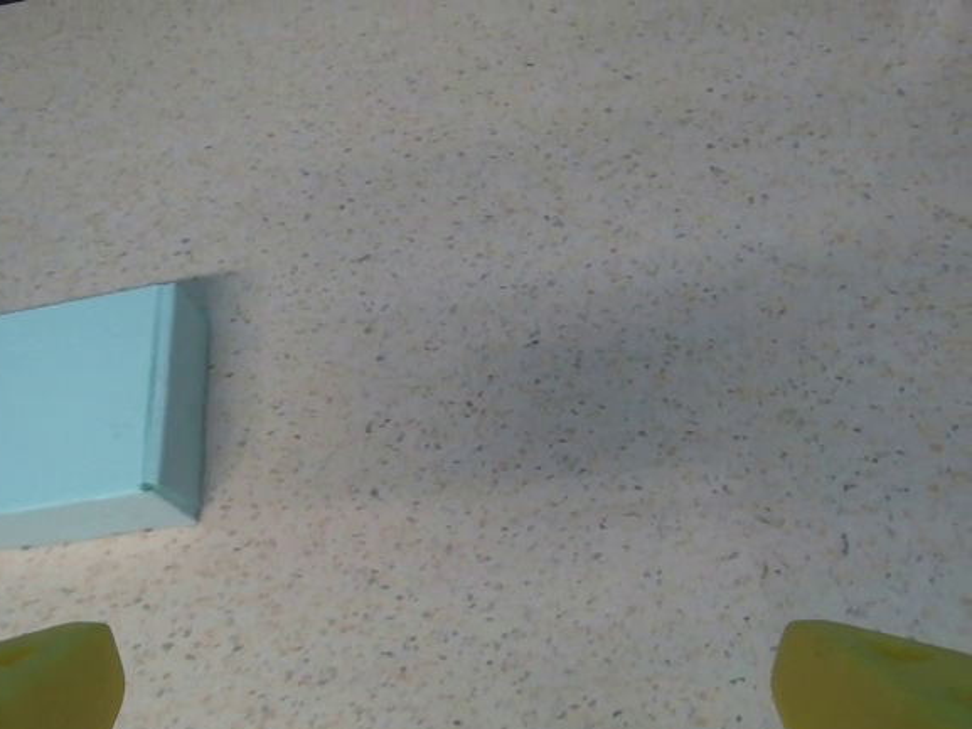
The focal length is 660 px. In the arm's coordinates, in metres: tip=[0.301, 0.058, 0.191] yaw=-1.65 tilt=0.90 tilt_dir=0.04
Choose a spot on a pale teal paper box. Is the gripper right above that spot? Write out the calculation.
Pale teal paper box: at (49, 425)
Going straight down, the gripper lands at: (516, 693)
Offset right in the image ~ -0.194 m
Offset up in the image ~ 0.107 m
Image right, in the arm's axes = (cos(yaw), sin(yaw)) = (cos(-1.65), sin(-1.65)) = (-0.079, -0.997)
Image up, in the arm's axes = (-sin(yaw), cos(yaw)) = (0.997, -0.079)
Move = offset right * image right + offset up * image up = -0.194 * (-0.079, -0.997) + 0.107 * (0.997, -0.079) = (0.122, 0.185) m
Goal = tip + move = (0.301, 0.058) + (0.122, 0.185) = (0.423, 0.243) m
Distance to move = sqrt(0.122**2 + 0.185**2) = 0.222 m
Lined up (within 0.02 m)? 0.222 >= 0.02, so no
